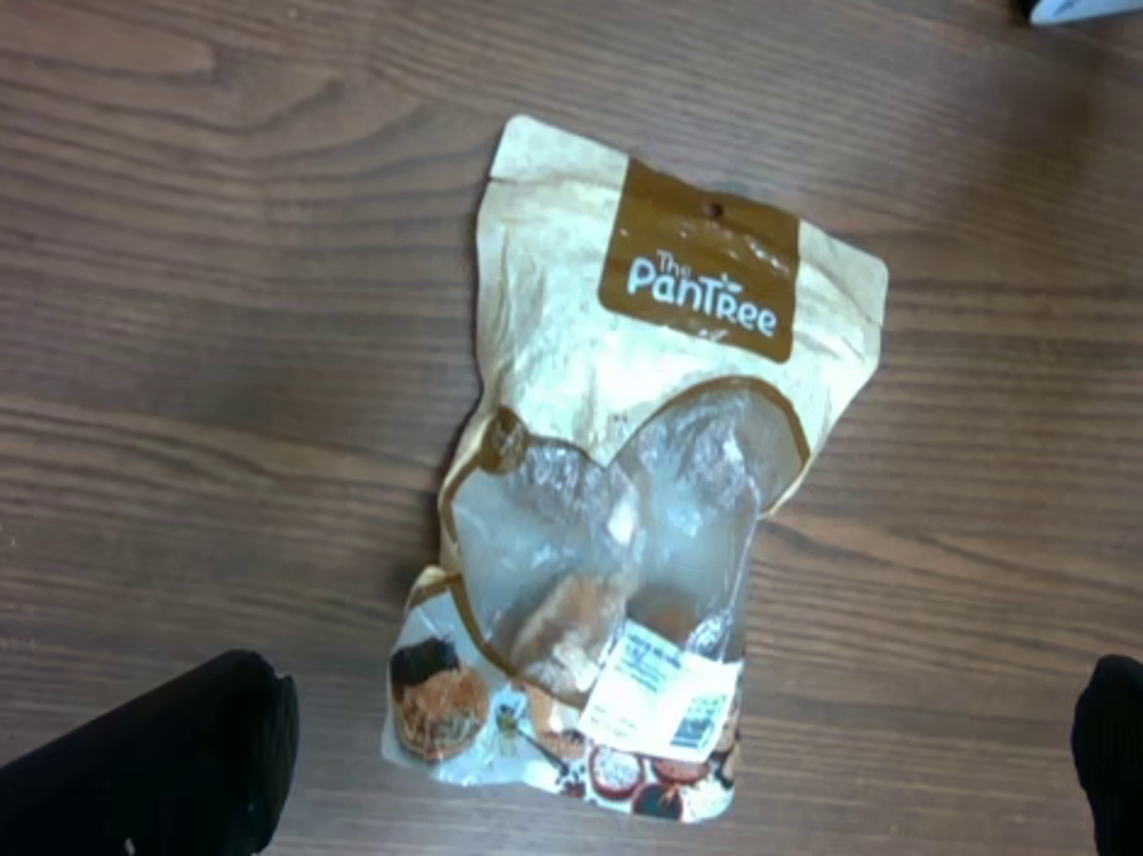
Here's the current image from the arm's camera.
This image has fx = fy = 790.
Q1. Can you estimate how wide the white barcode sticker near x=660, y=701 actually is, in m?
A1. 0.045

Q2. For the log: distance between the white barcode sticker near x=660, y=701 and the tan pouch near x=682, y=312, in m?
A2. 0.131

